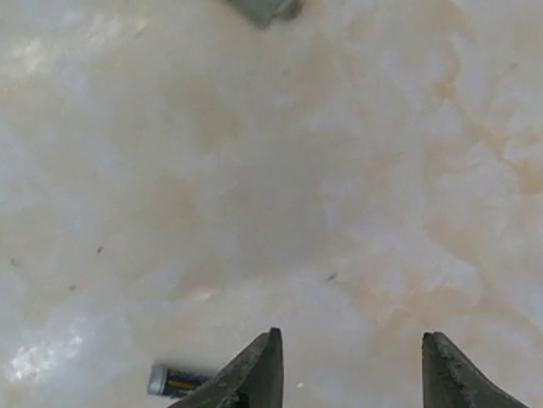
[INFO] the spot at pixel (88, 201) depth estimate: 8.4 in
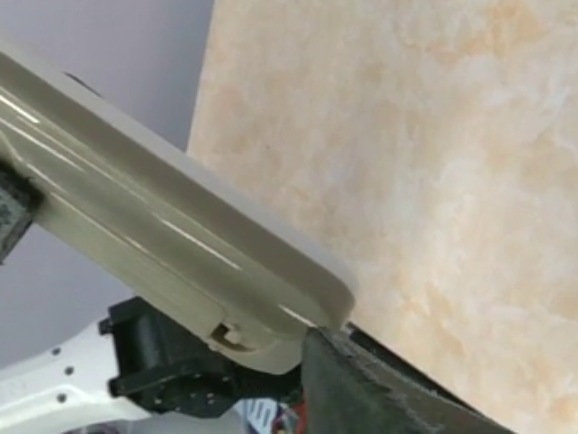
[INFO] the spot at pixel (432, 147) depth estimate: 19.2 in
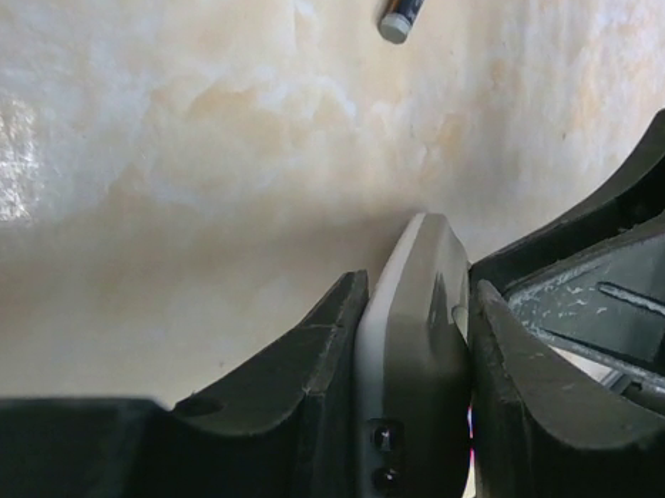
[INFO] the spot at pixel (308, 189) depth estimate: 7.3 in
